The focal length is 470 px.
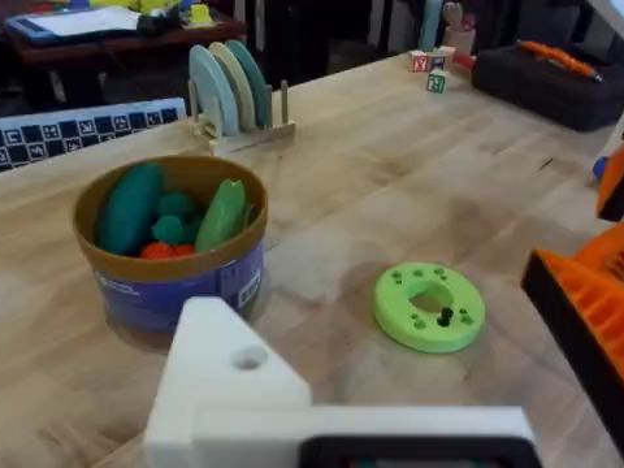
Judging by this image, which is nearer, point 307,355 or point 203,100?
point 307,355

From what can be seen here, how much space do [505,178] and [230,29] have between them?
48.52 inches

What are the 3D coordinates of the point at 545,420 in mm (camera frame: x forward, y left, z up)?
(321, -158, -127)

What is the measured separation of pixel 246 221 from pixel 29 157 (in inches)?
54.08

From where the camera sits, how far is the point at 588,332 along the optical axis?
0.428 ft

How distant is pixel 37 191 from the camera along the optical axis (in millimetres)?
521

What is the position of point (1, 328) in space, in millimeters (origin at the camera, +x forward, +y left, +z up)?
(364, 240, -73)

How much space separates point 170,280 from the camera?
295 millimetres

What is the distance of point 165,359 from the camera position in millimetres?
347

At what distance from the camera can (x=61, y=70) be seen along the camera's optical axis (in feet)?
4.451

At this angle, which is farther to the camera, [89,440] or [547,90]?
[547,90]

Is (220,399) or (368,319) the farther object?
(368,319)

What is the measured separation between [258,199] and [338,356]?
0.134 meters

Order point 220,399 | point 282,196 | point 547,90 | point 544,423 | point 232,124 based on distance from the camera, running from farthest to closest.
1. point 547,90
2. point 232,124
3. point 282,196
4. point 544,423
5. point 220,399

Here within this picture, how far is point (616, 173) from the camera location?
0.382 metres

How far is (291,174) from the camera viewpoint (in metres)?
0.575

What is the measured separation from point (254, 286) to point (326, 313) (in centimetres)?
7.4

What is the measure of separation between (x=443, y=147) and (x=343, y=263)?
295 millimetres

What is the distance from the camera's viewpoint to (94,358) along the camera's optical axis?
346mm

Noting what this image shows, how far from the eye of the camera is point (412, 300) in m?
0.400

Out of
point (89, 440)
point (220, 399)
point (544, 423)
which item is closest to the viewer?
point (220, 399)

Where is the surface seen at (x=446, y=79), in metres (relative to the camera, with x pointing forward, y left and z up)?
(0.874, -0.247, 0.283)

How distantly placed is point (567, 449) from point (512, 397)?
44 millimetres
